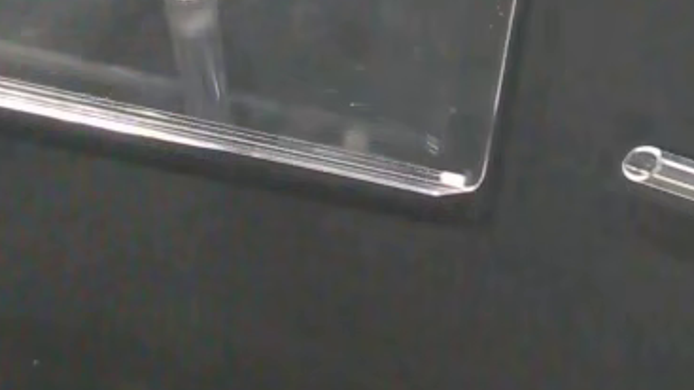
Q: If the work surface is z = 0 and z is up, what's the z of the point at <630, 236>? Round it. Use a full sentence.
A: Relative to the work surface, the height of the point at <630, 236> is 0 cm.
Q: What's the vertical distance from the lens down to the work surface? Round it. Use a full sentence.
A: The camera is 33 cm above the work surface.
